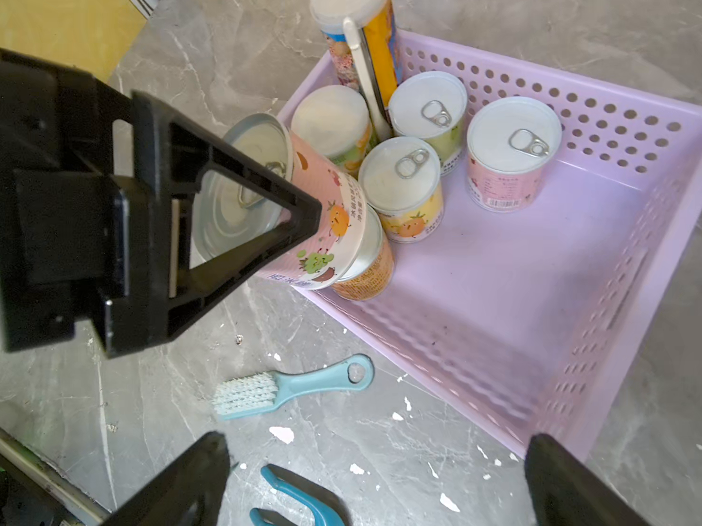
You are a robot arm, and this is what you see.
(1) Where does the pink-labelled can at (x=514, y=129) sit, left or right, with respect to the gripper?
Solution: right
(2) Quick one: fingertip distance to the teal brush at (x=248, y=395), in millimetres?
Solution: 250 mm
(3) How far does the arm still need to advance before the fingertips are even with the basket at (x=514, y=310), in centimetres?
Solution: 18.0 cm
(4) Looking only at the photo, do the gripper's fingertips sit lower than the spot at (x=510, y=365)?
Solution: yes
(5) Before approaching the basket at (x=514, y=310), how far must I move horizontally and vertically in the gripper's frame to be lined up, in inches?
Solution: right by 5.1 in, down by 2.8 in
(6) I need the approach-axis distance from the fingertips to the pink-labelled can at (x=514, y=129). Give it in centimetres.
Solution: 23.8 cm
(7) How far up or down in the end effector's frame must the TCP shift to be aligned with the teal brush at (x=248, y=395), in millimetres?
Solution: down by 151 mm
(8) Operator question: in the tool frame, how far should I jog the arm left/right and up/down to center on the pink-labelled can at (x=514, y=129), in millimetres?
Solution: right by 124 mm, up by 64 mm
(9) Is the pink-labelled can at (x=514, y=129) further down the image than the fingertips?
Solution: no
